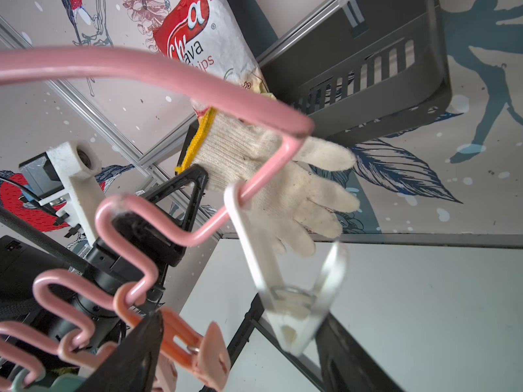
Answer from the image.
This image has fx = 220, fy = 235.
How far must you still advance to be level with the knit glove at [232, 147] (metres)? 0.141 m
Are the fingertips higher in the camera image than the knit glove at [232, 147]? no
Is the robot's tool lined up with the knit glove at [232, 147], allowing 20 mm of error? no
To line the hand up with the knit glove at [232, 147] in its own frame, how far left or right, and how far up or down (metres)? left 0.006 m, then up 0.031 m
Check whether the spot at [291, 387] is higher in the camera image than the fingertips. no
